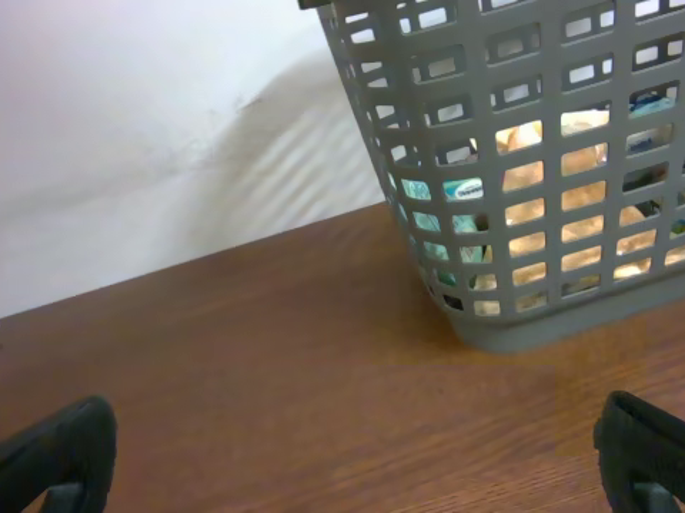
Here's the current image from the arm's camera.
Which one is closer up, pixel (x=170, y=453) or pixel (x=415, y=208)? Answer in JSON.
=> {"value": "pixel (x=415, y=208)"}
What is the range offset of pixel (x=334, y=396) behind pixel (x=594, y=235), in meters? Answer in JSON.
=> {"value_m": 0.076}
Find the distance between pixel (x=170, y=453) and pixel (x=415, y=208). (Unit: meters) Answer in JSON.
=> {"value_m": 0.253}
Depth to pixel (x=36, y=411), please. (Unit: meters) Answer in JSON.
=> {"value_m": 0.445}
